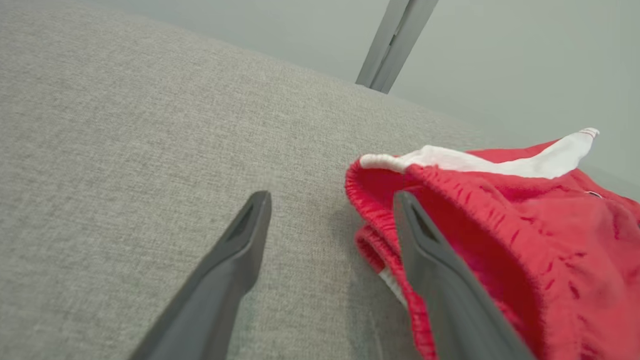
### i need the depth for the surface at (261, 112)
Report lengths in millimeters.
About 206 millimeters.

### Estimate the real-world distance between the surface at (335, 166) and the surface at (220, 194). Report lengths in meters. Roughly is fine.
About 0.07 meters.

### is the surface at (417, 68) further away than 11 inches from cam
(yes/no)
Yes.

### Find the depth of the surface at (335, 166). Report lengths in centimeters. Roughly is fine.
About 19 centimeters.

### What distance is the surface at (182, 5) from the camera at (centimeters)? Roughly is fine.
About 51 centimeters.

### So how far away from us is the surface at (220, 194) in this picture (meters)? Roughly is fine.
About 0.15 meters.

